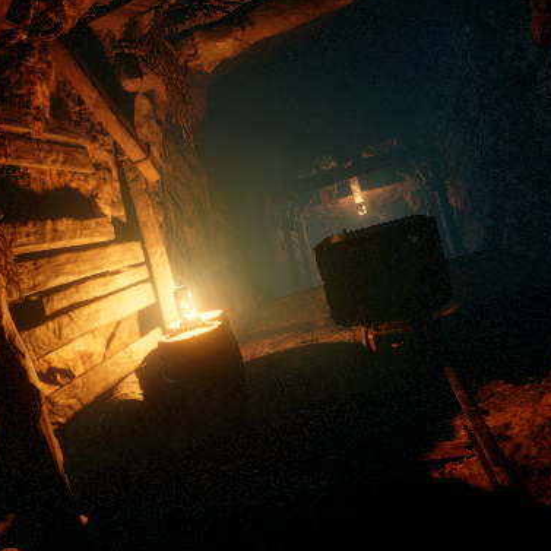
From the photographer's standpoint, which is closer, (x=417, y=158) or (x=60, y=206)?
(x=60, y=206)

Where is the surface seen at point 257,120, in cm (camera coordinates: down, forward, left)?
(-364, 1113, 46)

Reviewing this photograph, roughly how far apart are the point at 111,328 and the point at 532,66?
632cm

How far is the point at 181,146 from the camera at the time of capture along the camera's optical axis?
7.85m

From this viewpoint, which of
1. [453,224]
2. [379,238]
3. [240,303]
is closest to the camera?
[379,238]

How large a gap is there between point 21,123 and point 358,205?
13769 millimetres

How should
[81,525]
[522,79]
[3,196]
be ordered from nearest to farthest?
1. [81,525]
2. [3,196]
3. [522,79]

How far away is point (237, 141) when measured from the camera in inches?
443

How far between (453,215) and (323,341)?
8.17 meters

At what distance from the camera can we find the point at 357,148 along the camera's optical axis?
540 inches

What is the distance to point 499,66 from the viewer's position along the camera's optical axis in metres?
7.41

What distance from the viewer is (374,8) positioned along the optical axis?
740 cm

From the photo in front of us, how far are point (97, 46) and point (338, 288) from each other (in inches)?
134

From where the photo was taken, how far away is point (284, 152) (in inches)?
520

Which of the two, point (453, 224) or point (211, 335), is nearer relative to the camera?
point (211, 335)

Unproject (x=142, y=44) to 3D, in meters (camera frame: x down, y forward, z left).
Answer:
(-2.31, 4.61, 1.35)

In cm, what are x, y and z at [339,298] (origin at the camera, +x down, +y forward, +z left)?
(22, 434, -56)

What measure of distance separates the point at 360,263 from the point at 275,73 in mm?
6207

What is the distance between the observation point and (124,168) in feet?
16.7

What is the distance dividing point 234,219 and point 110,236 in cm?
548

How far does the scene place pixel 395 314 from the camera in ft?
14.0

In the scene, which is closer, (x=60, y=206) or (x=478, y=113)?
(x=60, y=206)

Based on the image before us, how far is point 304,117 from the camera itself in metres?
11.3
